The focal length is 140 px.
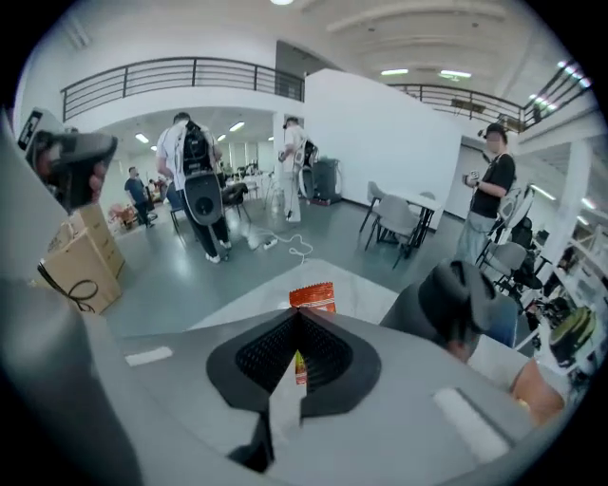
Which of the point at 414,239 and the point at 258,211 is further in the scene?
the point at 258,211

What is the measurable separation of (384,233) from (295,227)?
1.323m

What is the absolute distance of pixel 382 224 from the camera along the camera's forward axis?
1509mm

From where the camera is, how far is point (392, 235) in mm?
1978

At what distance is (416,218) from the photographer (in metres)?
1.178

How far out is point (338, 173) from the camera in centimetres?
311.6

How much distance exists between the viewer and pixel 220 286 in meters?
1.281

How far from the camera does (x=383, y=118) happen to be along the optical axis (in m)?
2.063

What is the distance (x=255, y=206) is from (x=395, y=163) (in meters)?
3.098

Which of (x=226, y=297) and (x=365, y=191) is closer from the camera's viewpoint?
(x=226, y=297)

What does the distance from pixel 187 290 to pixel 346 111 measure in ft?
13.746

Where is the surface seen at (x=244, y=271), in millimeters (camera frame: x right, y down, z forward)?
(-601, 355, 1454)

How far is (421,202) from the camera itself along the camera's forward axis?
1.370m

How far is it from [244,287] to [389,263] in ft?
5.362

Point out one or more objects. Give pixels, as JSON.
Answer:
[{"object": "packet", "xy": [312, 296]}]

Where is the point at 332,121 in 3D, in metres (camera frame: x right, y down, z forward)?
(0.757, -2.797, 2.813)

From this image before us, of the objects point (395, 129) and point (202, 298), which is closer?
point (202, 298)

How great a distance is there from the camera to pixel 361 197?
3142 mm
